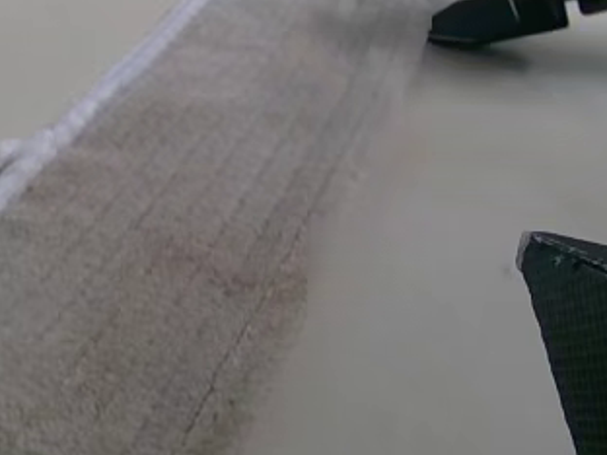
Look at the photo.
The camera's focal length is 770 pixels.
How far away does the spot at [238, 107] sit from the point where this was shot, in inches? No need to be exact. 12 in from the camera.
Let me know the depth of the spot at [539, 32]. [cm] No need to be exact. Somewhere near 38 cm.
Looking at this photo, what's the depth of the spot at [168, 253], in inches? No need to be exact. Maybe 9 in.
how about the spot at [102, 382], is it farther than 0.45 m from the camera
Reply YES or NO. NO
